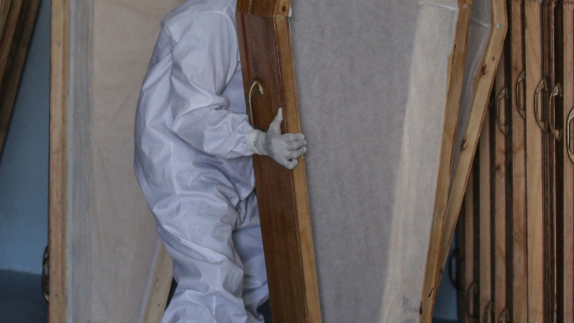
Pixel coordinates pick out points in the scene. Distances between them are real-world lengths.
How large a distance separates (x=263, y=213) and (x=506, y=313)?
3.25ft

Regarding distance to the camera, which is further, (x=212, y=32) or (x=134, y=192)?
(x=134, y=192)

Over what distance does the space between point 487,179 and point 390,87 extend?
753 mm

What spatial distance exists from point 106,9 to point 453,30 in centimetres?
106

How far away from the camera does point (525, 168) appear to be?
7.63 feet

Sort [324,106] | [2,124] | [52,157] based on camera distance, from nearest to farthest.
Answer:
[324,106] → [52,157] → [2,124]

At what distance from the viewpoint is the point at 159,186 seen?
1967mm

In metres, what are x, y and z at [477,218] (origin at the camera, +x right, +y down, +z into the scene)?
(0.62, 0.18, 2.74)

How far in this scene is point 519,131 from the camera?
2.34 m

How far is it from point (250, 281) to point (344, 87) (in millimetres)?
591

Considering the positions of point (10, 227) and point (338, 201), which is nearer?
point (338, 201)

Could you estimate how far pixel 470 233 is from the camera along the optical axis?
2789 mm

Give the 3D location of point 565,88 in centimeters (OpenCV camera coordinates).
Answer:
(67, -18, 202)

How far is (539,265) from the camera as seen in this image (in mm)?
2252

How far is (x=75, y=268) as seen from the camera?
8.11 ft

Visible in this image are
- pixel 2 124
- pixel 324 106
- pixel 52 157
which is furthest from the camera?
pixel 2 124

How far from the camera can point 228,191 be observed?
201 centimetres

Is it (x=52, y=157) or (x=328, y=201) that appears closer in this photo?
(x=328, y=201)

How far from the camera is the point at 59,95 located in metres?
2.42

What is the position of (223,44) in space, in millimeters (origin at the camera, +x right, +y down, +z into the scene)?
(-144, -266, 1876)

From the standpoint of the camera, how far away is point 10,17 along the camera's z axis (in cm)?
262

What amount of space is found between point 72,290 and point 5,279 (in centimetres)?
75

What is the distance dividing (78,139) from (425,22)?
1.09 meters
